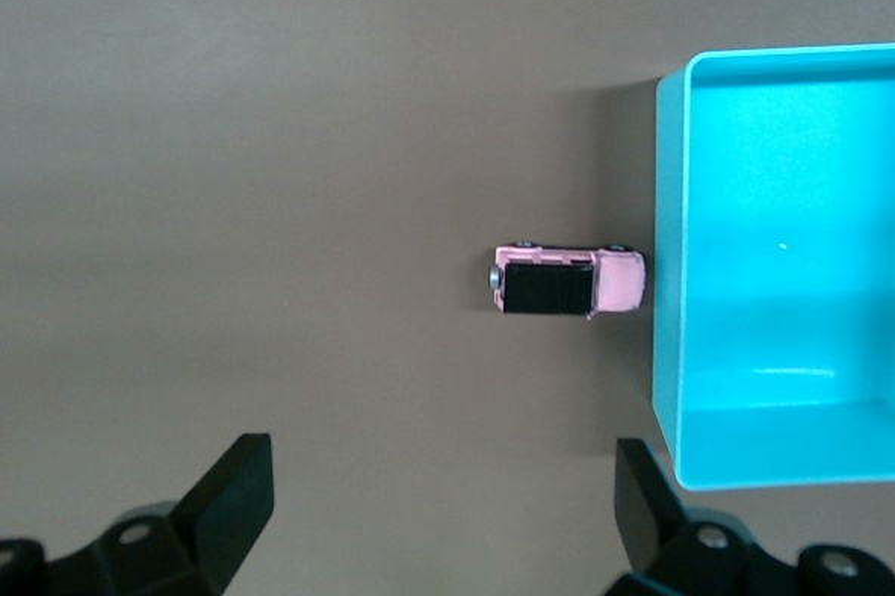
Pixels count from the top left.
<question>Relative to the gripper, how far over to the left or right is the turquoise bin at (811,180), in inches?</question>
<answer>Right: 11.0 in</answer>
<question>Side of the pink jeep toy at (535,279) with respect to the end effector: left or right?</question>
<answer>Right</answer>
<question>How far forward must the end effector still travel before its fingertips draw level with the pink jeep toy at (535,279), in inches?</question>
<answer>11.6 in</answer>
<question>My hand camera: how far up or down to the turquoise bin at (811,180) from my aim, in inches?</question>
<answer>Up: 2.7 in</answer>
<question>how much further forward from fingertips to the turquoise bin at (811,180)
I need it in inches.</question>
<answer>12.8 in</answer>
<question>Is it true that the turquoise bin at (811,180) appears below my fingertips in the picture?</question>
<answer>No</answer>
